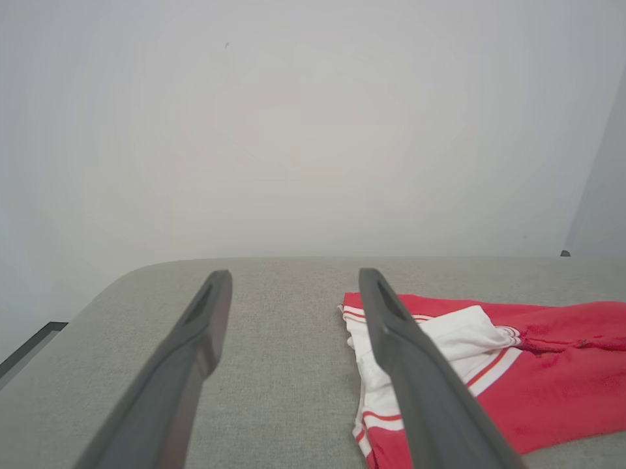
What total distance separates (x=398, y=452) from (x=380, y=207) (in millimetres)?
579

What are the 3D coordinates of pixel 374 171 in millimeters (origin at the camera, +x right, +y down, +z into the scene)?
(136, -140, 715)

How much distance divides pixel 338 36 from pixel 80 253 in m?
0.813

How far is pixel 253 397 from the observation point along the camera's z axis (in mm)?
274

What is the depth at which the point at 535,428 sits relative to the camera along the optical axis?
0.770ft

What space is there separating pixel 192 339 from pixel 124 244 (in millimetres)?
855

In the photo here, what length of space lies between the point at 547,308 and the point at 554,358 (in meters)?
0.107

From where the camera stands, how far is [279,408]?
26.5 cm

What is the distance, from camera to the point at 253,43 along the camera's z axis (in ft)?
1.968

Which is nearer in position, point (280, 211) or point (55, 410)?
point (55, 410)

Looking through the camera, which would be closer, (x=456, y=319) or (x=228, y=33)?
(x=456, y=319)

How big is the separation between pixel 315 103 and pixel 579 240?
71.5 centimetres

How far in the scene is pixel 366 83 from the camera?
0.634 m

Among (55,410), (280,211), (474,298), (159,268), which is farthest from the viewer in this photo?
(280,211)

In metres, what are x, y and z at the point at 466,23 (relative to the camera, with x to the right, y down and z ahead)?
(0.286, -0.393, 0.585)

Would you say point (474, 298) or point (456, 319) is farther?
point (474, 298)

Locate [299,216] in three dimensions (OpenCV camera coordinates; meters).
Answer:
(-0.032, -0.042, 0.762)

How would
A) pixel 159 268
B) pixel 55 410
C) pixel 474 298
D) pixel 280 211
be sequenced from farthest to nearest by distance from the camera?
pixel 280 211, pixel 159 268, pixel 474 298, pixel 55 410

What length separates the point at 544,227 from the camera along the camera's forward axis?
76.6cm

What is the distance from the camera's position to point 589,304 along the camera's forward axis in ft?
1.192

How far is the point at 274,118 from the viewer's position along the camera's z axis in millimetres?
662

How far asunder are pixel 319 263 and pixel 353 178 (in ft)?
0.947

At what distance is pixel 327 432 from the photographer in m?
0.247
